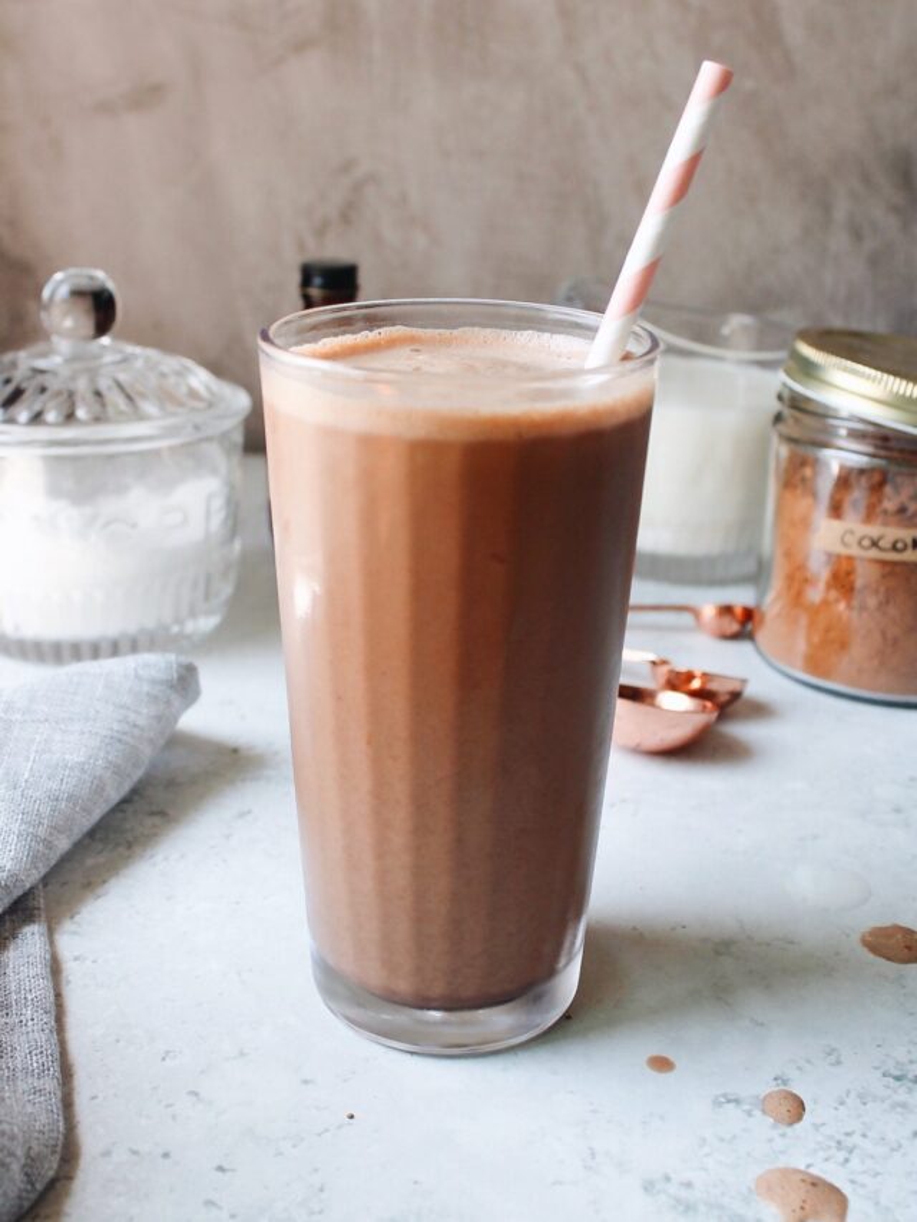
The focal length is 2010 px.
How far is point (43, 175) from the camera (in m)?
0.76
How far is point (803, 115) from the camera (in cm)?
74.7
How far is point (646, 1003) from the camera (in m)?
0.45
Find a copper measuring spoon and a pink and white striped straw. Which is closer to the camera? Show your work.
Copper measuring spoon: at (708, 616), depth ≈ 66.2 cm
Pink and white striped straw: at (661, 214), depth ≈ 38.9 cm
Comparison: 38.9 < 66.2
Answer: pink and white striped straw
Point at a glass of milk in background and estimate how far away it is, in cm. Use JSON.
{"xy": [705, 437], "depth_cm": 68.3}
